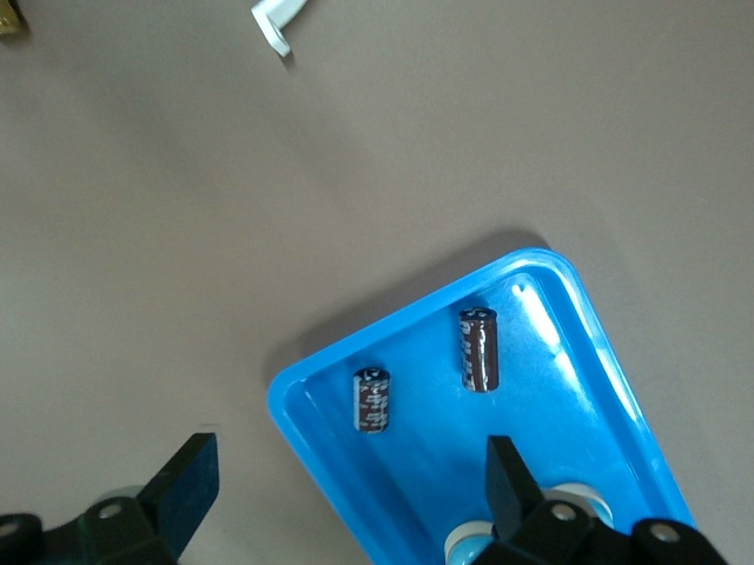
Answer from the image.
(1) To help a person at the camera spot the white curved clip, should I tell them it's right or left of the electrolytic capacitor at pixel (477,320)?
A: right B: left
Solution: B
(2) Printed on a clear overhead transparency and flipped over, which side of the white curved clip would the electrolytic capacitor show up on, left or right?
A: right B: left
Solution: B
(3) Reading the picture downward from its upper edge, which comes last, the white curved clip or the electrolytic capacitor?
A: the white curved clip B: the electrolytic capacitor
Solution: B
